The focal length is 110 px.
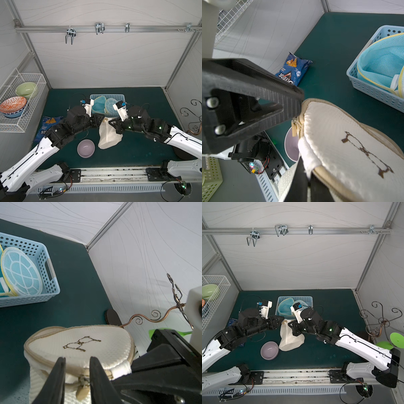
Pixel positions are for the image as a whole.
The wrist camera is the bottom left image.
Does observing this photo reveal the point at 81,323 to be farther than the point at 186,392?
Yes

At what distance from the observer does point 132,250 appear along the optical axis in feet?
2.36

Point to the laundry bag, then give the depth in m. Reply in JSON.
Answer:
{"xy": [76, 342], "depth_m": 0.149}

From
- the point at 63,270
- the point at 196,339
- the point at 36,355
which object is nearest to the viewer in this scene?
the point at 36,355

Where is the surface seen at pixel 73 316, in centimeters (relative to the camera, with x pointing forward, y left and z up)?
(49.5, 12.5, -5.6)

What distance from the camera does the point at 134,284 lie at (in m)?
0.74

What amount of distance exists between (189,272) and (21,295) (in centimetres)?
70.4

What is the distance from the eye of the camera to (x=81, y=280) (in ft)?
2.07

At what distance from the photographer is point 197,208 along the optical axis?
563 millimetres

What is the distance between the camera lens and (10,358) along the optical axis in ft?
0.89

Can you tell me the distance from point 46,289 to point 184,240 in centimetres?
64.9

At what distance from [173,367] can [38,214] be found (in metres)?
0.68

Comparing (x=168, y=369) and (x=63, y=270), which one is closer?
(x=168, y=369)

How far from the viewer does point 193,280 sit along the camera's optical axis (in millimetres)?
602

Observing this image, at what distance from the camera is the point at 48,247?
0.53 meters

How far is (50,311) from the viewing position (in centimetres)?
41.6

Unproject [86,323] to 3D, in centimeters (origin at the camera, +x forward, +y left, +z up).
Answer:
(53.6, 7.5, -8.9)

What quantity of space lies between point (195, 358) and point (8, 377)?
14.77 inches
